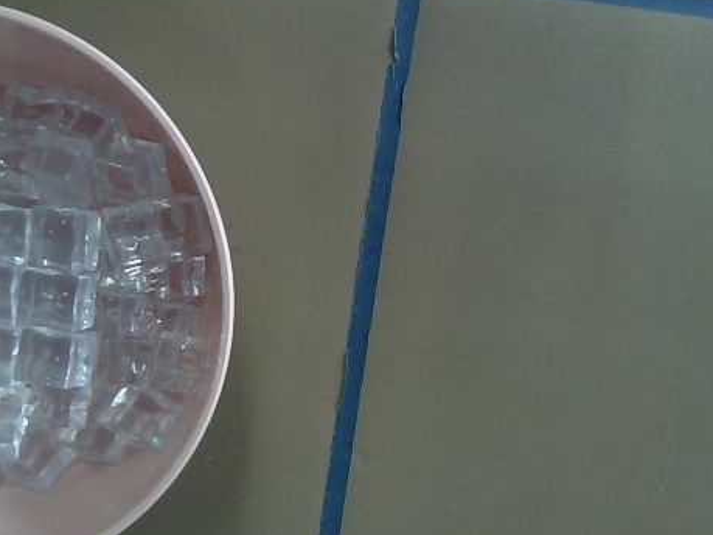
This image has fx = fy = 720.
ice pixel ... <5, 296>
dist the point at <645, 140> to the point at <145, 442> ... 26 centimeters
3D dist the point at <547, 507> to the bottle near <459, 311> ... Can't see any bottle
